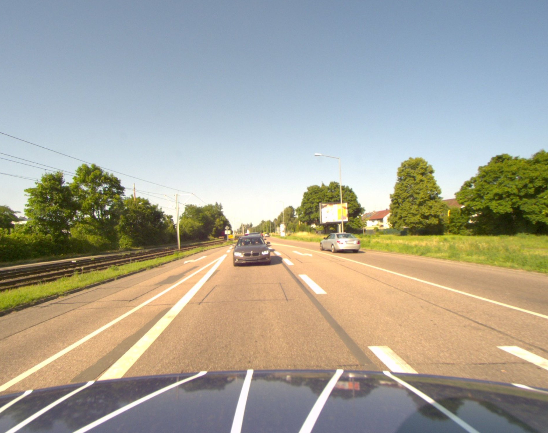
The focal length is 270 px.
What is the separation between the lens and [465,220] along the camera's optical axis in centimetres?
5004

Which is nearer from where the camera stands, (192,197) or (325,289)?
(325,289)

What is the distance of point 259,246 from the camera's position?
529 inches

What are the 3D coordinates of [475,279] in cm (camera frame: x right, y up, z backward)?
(631, -204, -888)

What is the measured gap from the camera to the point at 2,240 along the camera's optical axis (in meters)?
20.5

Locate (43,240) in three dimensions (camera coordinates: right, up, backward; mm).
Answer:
(-22962, -2416, -24214)

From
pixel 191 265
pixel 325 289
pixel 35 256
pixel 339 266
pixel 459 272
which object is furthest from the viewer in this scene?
pixel 35 256

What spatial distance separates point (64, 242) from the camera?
27152 mm

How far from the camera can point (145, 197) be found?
46015 mm

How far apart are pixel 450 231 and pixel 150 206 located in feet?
189

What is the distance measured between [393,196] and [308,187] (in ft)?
103

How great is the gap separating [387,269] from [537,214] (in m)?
32.4

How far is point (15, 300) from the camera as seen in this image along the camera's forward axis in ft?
21.7

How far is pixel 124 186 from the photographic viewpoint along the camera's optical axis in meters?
35.9

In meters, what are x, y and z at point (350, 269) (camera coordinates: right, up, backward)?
(3.18, -2.27, -11.46)

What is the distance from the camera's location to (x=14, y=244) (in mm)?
21076

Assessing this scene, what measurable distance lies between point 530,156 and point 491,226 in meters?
13.4

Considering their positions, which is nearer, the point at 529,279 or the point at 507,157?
the point at 529,279

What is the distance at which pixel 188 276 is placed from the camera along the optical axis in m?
10.9

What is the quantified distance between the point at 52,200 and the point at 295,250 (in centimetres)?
2497

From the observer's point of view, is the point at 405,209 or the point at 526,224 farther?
the point at 405,209

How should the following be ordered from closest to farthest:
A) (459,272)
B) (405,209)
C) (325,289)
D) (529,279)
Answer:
(325,289)
(529,279)
(459,272)
(405,209)

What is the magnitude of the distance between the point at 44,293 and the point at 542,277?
51.7 ft
